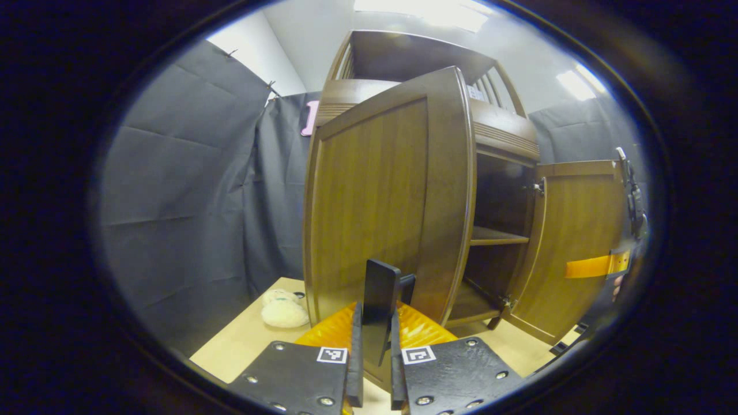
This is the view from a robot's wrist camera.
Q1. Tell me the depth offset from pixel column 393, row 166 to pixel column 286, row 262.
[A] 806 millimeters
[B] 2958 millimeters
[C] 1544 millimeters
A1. [A] 806 millimeters

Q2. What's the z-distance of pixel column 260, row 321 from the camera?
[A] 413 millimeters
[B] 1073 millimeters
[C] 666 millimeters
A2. [A] 413 millimeters

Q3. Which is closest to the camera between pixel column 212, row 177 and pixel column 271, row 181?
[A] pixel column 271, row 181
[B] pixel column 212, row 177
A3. [B] pixel column 212, row 177

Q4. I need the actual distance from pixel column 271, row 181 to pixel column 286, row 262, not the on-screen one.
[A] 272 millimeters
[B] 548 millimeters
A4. [B] 548 millimeters

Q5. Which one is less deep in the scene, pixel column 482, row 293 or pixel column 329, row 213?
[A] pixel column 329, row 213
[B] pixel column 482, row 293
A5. [A] pixel column 329, row 213

